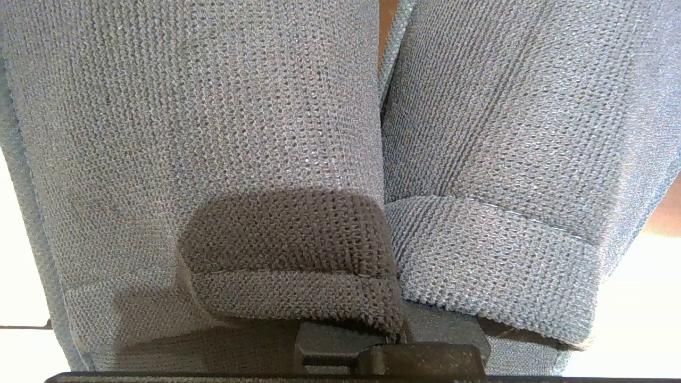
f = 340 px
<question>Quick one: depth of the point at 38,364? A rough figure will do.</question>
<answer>37 centimetres.</answer>
